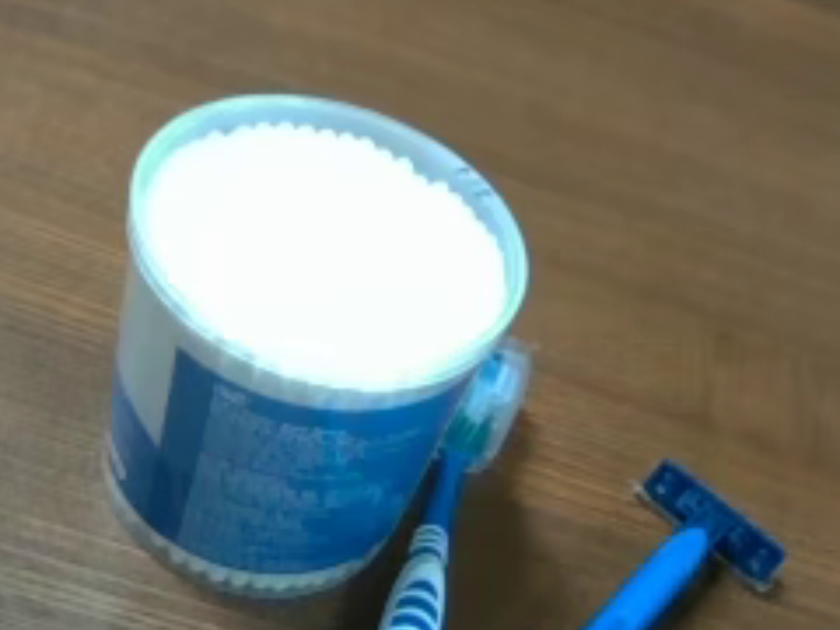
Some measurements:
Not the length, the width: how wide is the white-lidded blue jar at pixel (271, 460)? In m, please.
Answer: 0.071 m
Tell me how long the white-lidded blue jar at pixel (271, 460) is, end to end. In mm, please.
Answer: 110 mm
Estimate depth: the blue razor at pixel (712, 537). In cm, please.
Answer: 29.8 cm
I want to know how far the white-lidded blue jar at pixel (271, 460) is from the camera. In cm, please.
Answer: 22.4 cm
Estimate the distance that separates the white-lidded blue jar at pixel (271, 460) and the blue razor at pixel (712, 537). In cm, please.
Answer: 13.5 cm
